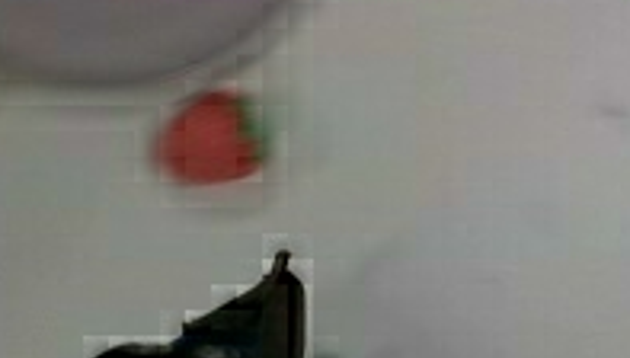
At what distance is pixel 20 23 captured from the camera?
1.573 feet

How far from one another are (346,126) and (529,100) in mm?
90

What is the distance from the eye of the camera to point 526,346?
1.595 ft

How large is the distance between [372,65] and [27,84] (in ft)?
0.557

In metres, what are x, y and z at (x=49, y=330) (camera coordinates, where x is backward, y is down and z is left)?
(-0.514, 0.077, 0.135)

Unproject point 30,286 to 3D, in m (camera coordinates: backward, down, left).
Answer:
(-0.511, 0.054, 0.145)

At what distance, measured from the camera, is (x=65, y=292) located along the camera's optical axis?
1.675 feet

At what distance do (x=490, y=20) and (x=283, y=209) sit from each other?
13.9 cm

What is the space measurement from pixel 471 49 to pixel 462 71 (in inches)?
0.46

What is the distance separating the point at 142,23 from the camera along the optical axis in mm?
476

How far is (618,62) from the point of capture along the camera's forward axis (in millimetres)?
468

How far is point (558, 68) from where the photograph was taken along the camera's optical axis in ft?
1.547

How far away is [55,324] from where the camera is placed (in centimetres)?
51.4

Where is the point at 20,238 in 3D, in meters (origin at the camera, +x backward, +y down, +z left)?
(-0.506, 0.030, 0.148)

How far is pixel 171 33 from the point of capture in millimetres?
476

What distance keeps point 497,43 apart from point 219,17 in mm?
135

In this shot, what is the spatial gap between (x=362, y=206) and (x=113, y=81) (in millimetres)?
137

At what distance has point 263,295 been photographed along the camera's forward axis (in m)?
0.139
